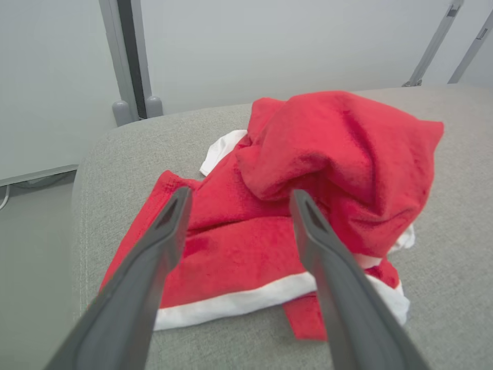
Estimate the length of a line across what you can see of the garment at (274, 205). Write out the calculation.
True span ≈ 14.1 cm
Endpoints: (244, 312), (306, 94)
Apparent span = √((306 − 244)² + (312 − 94)²) = 227 px
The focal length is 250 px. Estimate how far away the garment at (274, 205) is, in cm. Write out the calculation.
Depth = focal length × true span / apparent span = 250 × 14.1 / 227 = 15.5 cm
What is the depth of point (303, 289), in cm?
13.9
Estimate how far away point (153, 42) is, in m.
0.563
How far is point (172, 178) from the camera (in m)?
0.250
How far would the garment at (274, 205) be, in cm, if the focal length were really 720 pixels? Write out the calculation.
Depth = focal length × true span / apparent span = 720 × 14.1 / 227 = 44.7 cm
